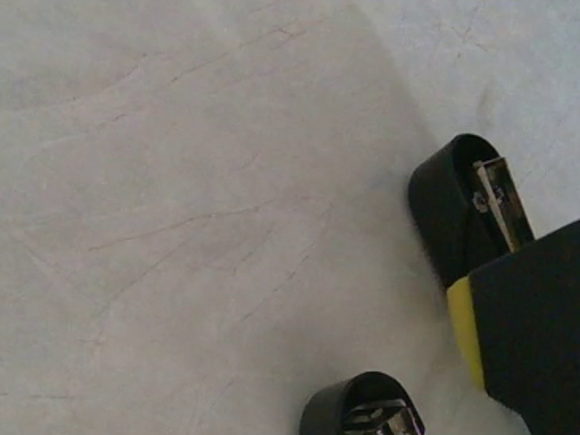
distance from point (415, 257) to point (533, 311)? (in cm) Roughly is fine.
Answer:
6 cm
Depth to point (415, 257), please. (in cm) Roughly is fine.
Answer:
22 cm
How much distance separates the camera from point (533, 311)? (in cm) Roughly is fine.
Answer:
16 cm
